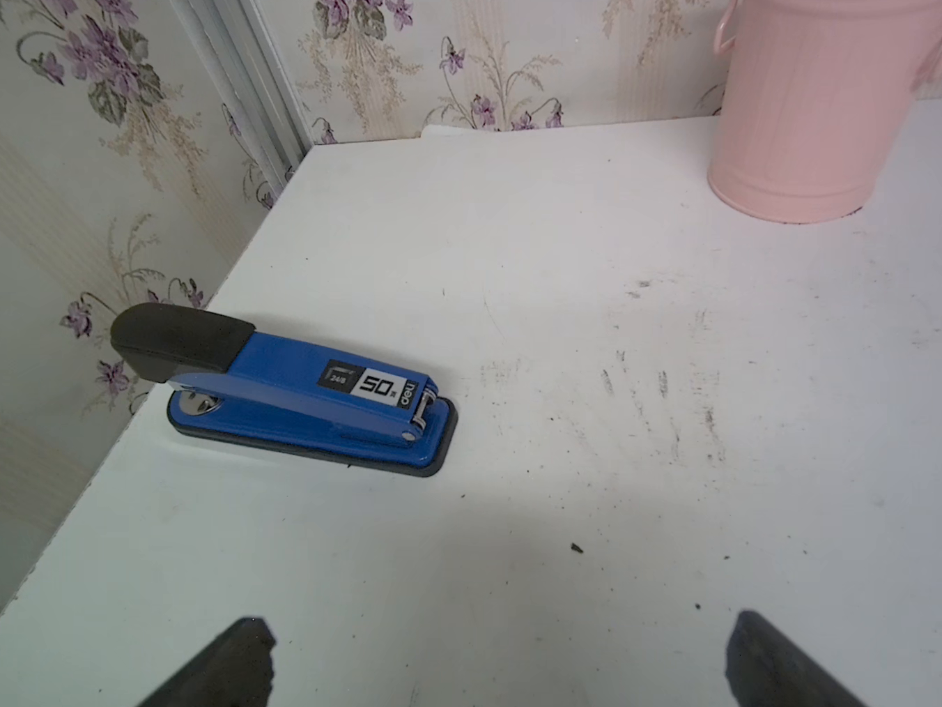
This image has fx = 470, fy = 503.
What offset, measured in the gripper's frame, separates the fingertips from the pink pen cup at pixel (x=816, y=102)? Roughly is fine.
To get to the pink pen cup at pixel (x=816, y=102): 0.15 meters right, 0.09 meters up and 0.19 meters forward.
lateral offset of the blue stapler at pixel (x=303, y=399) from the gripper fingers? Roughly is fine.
Maybe 0.08 meters left.
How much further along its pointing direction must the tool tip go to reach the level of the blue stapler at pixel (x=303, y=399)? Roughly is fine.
Roughly 0.11 meters.
